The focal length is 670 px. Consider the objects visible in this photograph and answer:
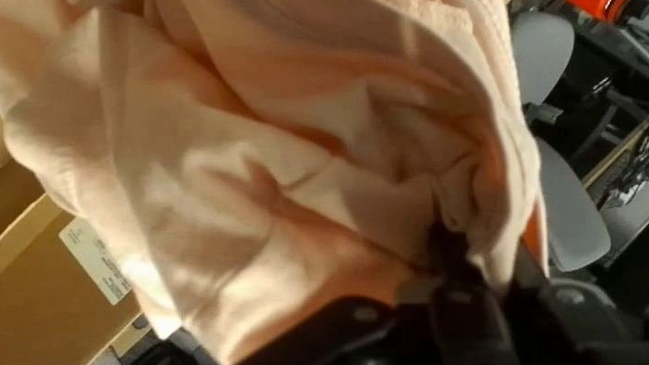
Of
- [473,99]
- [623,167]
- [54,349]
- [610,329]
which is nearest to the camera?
[610,329]

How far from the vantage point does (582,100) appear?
2.614 m

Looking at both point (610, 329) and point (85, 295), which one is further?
point (85, 295)

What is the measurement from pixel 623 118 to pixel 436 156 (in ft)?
9.302

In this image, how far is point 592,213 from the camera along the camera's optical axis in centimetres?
222.9

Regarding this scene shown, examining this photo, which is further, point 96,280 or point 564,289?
point 96,280

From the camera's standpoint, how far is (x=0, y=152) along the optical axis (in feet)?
2.355

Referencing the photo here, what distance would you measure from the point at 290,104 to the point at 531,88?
2.249 metres

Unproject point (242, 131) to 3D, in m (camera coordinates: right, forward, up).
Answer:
(-0.018, 0.153, 0.012)

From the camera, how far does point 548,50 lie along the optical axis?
220.8 cm

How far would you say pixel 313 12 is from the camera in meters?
0.148

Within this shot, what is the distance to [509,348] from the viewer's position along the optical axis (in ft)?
0.338

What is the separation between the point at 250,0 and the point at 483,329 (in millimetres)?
89

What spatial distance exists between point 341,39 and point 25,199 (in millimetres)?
634

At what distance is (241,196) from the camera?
0.508ft

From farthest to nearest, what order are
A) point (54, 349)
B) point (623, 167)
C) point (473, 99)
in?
point (623, 167) → point (54, 349) → point (473, 99)

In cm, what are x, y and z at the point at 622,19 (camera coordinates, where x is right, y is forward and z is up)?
(47.2, 103.7, 25.9)

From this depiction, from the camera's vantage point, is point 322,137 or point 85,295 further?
point 85,295

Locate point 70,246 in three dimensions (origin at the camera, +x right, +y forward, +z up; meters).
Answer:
(-0.232, 0.626, -0.058)

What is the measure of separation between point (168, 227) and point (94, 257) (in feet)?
1.620

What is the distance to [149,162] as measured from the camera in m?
0.159

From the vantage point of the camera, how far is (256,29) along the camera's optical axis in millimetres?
154

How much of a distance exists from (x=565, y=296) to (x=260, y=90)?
80 millimetres
